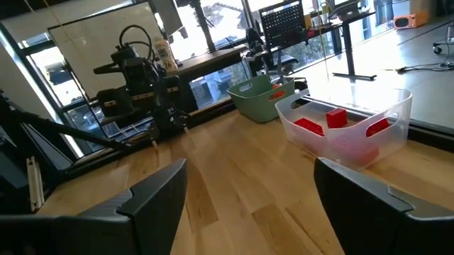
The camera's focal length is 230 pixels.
**Question:** How far do the arm's fingertips sit from the red block at column 336, row 116?
**Answer:** About 38.5 cm.

